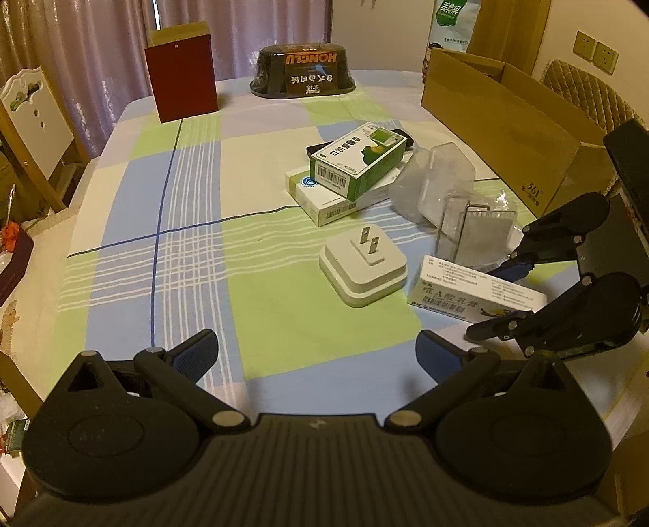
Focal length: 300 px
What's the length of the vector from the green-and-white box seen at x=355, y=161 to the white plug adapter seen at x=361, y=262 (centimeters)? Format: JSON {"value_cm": 10.8}
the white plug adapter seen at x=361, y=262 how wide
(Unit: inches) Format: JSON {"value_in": 2.5}
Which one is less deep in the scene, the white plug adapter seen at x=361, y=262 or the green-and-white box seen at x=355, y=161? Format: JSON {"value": "white plug adapter"}
